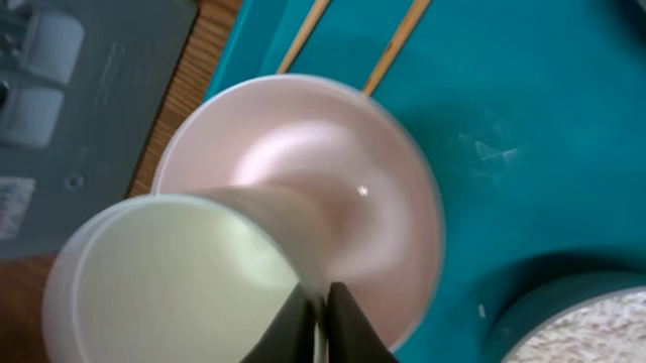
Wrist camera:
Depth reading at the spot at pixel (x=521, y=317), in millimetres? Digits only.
136
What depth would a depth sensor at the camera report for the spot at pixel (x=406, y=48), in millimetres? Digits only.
155
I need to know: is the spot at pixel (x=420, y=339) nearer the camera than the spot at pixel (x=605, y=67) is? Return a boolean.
False
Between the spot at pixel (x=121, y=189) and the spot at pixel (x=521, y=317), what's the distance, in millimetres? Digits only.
231
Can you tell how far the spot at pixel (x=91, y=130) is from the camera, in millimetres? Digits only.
175
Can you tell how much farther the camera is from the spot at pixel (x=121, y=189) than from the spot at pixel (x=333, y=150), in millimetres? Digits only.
58
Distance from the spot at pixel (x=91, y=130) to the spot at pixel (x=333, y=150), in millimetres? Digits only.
132
